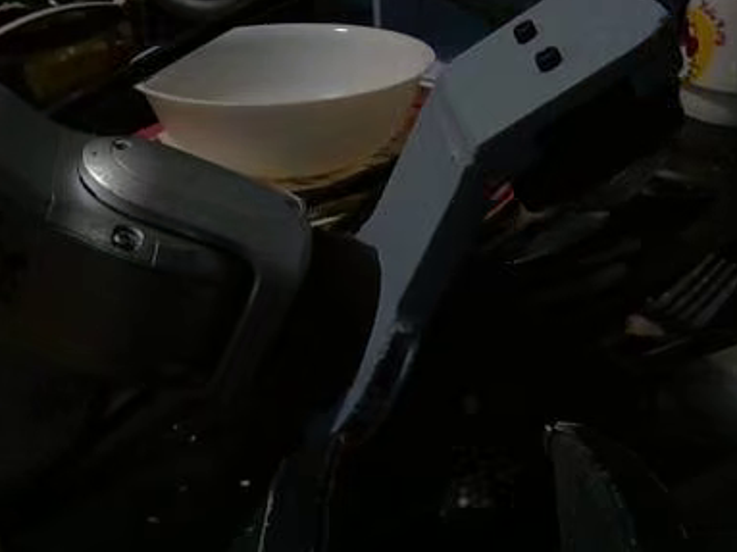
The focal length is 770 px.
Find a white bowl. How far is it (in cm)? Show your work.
Pixel: (251, 114)
Endpoints: (151, 100), (412, 100)
Apparent span = 412 - 151 = 261 px
Physical span ~ 12.7 cm
Depth = focal length * physical span / apparent span = 770 * 12.7 / 261 = 37.5 cm
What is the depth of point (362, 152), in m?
0.389
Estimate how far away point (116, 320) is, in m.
0.181
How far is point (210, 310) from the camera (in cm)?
18.0
